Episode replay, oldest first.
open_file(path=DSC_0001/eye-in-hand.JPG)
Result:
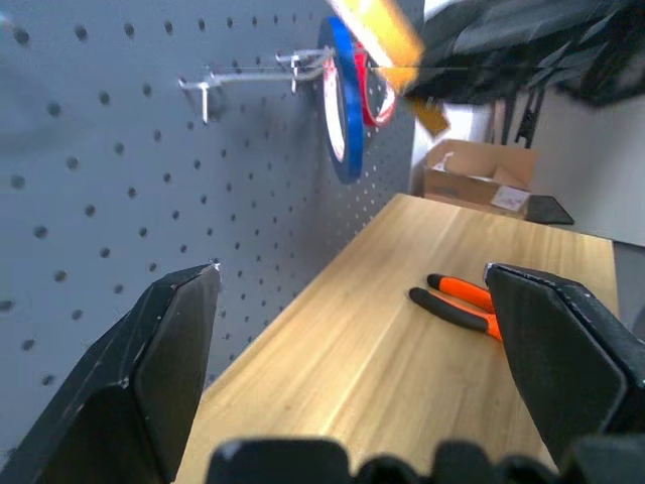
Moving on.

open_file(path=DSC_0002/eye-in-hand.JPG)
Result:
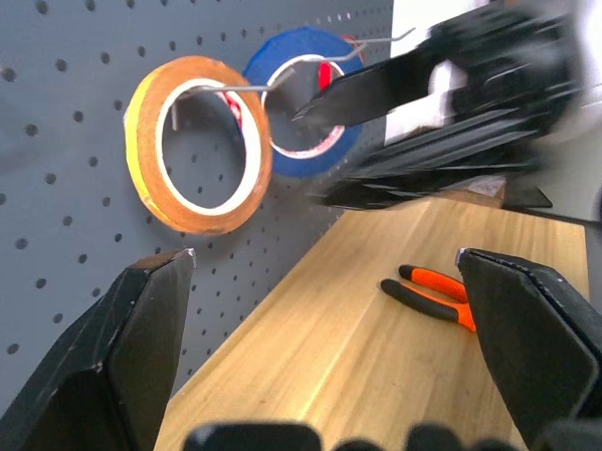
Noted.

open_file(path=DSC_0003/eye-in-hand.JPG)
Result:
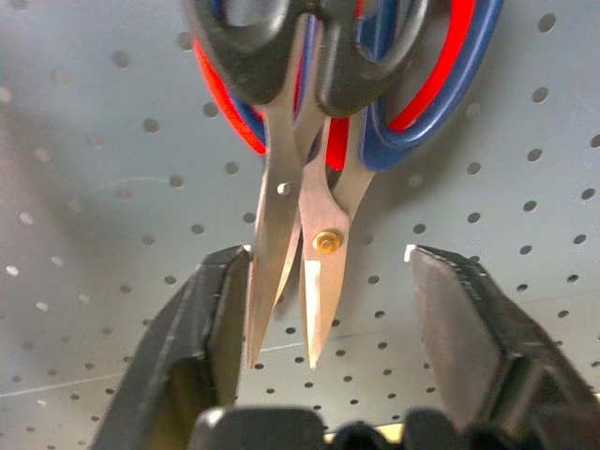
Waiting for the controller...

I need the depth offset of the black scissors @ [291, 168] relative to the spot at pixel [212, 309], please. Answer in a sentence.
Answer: It's 2.9cm deeper.
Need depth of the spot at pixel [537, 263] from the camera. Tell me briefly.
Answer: Maybe 18.0cm.
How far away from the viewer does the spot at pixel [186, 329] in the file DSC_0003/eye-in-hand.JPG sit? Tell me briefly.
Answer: Looks like 6.9cm.
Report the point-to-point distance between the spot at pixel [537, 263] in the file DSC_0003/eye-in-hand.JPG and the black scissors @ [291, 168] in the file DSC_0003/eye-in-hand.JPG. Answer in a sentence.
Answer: They're about 14.7cm apart.
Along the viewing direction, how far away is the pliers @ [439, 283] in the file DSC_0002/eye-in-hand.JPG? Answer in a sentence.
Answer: The pliers @ [439, 283] in the file DSC_0002/eye-in-hand.JPG sits about 41.0cm away.
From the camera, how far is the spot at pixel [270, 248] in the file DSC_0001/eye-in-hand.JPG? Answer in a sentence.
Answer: It's about 36.0cm away.
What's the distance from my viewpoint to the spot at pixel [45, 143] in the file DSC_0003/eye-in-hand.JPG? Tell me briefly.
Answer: Maybe 13.7cm.
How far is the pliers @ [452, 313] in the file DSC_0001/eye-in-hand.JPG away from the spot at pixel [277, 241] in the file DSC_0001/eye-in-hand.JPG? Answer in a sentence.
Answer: I'd say 18.0cm.
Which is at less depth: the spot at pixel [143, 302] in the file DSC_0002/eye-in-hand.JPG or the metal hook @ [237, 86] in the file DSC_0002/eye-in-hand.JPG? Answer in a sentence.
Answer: The spot at pixel [143, 302] in the file DSC_0002/eye-in-hand.JPG is the nearer one.
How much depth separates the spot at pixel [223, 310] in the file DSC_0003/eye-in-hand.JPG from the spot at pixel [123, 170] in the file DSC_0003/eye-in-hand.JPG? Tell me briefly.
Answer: by 6.9cm
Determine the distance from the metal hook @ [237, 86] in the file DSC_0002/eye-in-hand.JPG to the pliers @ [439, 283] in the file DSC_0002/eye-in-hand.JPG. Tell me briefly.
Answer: About 28.3cm.
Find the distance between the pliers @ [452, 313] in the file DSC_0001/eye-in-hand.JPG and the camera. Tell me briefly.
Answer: 38.1cm or so.
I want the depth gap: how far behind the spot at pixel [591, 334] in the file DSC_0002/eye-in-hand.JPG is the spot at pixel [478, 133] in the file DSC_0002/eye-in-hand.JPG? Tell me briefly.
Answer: Around 7.2cm, I think.
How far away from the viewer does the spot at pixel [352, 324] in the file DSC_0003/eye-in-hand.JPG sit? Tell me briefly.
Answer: Close to 20.1cm.
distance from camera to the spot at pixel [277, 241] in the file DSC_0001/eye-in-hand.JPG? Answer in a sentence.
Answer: The spot at pixel [277, 241] in the file DSC_0001/eye-in-hand.JPG sits about 36.8cm away.
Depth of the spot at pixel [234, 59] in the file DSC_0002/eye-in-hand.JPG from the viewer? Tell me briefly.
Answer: Looks like 29.7cm.
